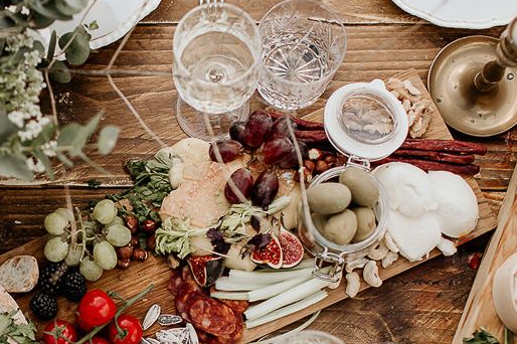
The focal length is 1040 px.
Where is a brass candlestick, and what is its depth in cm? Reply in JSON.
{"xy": [477, 82], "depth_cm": 82.7}
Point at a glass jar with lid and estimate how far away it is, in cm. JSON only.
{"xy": [362, 146], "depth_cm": 81.0}
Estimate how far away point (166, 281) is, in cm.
82.6
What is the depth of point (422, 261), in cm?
82.4
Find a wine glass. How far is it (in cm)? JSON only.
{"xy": [214, 68], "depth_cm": 81.9}
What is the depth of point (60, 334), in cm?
78.6
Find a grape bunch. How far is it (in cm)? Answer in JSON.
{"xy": [87, 238], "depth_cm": 80.7}
